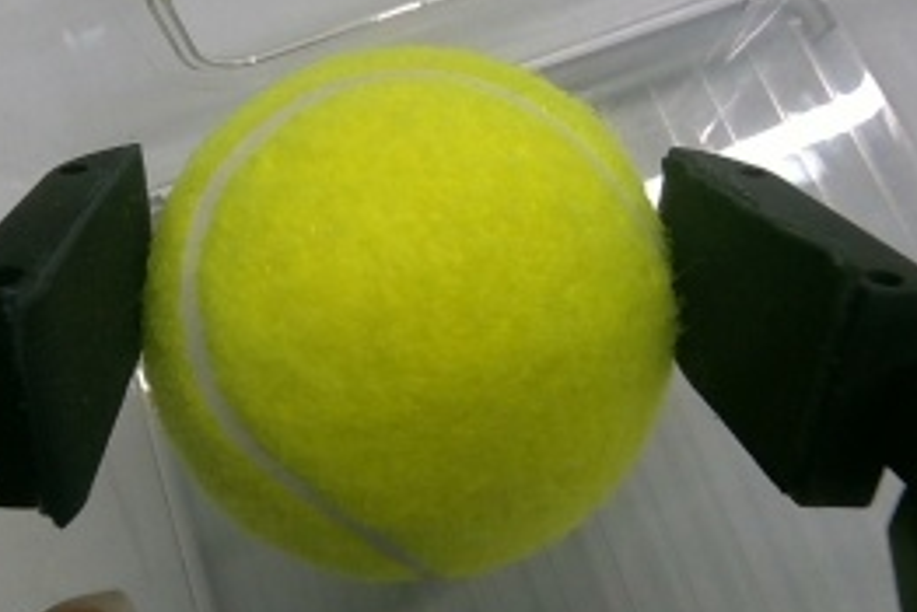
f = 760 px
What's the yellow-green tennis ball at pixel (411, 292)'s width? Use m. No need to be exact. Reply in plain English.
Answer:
Close to 0.07 m.
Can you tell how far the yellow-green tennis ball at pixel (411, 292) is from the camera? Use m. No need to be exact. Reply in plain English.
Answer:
Maybe 0.08 m.
